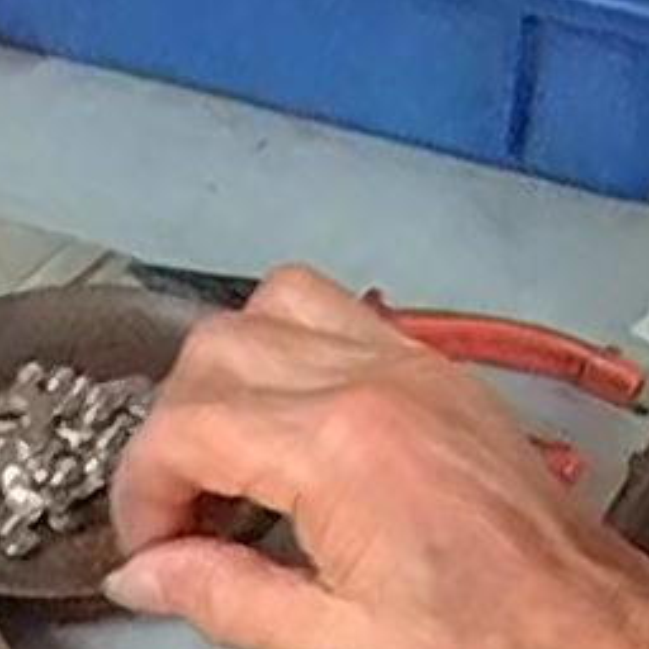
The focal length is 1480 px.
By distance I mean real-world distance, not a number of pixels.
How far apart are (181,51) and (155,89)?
0.017 meters

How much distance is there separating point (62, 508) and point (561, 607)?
0.134m

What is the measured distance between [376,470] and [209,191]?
0.240 meters

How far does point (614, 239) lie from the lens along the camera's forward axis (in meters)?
0.482

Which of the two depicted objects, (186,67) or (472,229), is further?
(186,67)

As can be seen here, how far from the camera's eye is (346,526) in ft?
0.881

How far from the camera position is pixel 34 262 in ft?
1.491

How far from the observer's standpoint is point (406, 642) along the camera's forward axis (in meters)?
0.268

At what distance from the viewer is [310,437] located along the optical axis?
0.885 feet

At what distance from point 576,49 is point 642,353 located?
9.6 centimetres

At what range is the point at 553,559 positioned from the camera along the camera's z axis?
10.70 inches

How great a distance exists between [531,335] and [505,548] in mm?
137

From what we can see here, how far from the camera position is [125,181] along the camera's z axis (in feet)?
1.637

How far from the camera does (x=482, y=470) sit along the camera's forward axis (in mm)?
276

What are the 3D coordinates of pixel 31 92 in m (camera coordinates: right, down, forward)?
(-0.107, -0.085, 0.539)

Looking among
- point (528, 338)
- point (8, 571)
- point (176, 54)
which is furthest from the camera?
point (176, 54)

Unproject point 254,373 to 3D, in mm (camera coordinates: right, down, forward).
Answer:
(-14, 10, 298)

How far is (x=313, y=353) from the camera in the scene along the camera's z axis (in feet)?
0.977

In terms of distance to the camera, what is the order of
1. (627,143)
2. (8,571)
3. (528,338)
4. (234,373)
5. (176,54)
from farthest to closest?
(176,54)
(627,143)
(528,338)
(8,571)
(234,373)

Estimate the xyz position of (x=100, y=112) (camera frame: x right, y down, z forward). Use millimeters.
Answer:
(-80, -76, 529)

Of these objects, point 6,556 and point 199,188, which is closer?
point 6,556

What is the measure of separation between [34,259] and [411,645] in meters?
0.230
